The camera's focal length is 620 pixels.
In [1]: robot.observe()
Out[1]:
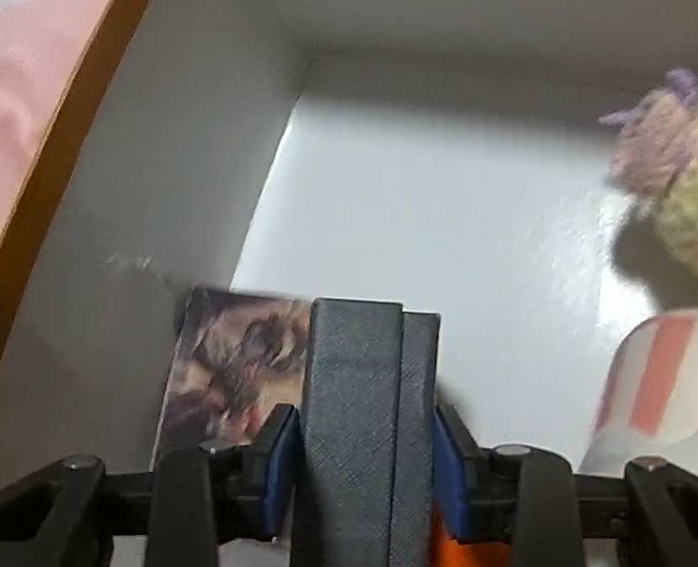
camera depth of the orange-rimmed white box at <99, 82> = 189 mm
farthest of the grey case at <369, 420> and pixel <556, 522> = the grey case at <369, 420>
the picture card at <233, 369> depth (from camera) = 236 mm
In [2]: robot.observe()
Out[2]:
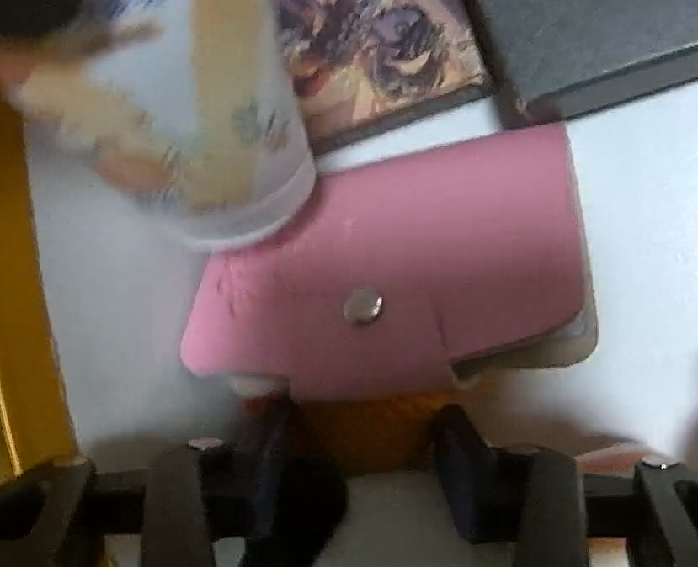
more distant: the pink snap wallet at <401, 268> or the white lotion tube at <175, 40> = the pink snap wallet
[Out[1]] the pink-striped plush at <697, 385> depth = 138 mm
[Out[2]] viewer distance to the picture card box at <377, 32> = 156 mm
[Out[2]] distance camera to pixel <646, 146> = 151 mm
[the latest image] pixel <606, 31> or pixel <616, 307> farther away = pixel <616, 307>
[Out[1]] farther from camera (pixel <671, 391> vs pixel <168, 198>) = pixel <168, 198>
